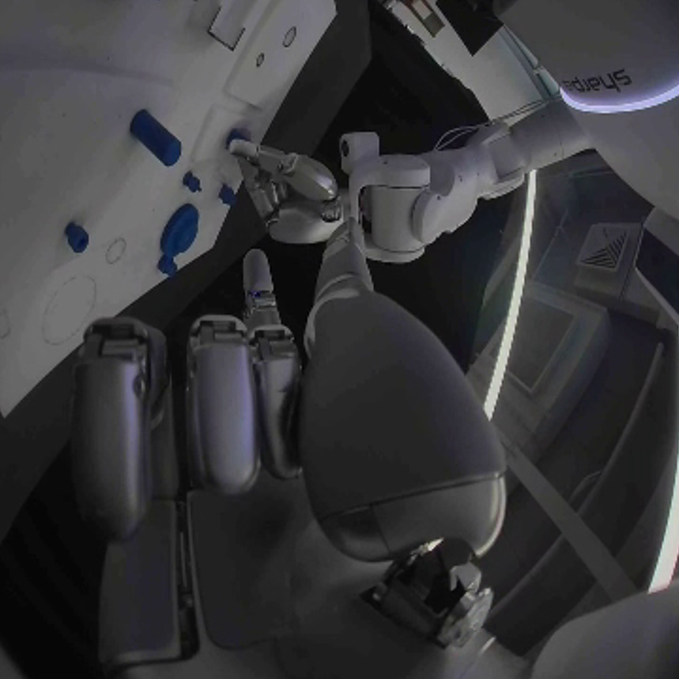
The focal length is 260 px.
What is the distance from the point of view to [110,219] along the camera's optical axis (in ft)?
0.431

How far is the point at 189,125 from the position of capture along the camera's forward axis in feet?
0.547

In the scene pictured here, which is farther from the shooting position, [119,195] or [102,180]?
[119,195]

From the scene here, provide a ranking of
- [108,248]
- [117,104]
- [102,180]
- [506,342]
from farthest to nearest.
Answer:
[506,342] → [108,248] → [102,180] → [117,104]

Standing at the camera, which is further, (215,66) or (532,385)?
(532,385)

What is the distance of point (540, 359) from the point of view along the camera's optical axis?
1.875 meters

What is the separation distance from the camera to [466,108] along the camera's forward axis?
1.290 metres

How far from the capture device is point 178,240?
25.0cm

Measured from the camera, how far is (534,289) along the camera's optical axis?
2.143m

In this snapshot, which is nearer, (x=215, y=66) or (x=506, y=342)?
(x=215, y=66)

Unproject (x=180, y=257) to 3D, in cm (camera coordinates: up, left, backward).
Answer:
(9.3, 23.0, -31.2)

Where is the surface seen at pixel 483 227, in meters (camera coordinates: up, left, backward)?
(0.509, -0.862, -1.307)

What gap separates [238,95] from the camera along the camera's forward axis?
0.194 m

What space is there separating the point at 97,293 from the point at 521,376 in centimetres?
265.4

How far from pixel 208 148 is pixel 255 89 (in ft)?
0.252

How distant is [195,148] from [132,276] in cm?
13.4

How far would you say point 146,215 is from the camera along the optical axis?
0.185 m

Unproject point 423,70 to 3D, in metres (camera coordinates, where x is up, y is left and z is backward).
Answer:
(1.373, -0.586, -1.228)

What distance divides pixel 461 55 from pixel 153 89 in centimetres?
357.5

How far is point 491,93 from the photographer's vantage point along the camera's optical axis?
6.976 ft

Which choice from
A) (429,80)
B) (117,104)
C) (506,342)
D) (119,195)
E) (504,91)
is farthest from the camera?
(504,91)

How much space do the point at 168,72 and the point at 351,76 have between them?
0.598 meters

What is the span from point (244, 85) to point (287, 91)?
0.431 feet
